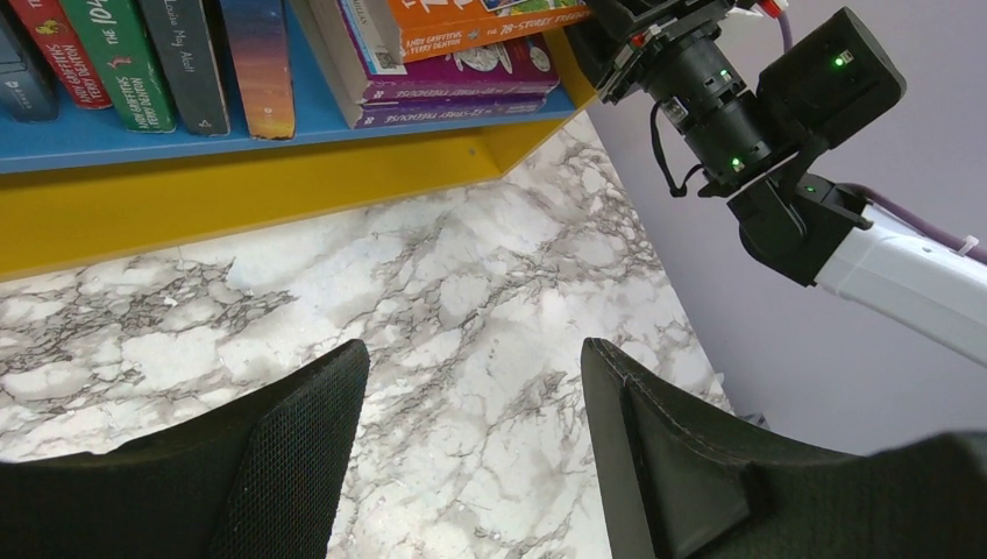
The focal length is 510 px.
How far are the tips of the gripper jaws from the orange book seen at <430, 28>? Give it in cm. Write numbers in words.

twenty-five centimetres

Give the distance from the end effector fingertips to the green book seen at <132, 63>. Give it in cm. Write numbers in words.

twenty centimetres

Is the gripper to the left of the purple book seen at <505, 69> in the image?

yep

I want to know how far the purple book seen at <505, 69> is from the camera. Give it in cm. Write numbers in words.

forty centimetres

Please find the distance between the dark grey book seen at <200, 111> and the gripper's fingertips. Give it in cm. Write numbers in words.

twenty-one centimetres

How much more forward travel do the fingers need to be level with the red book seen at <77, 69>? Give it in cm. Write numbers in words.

fourteen centimetres

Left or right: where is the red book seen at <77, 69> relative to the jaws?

left

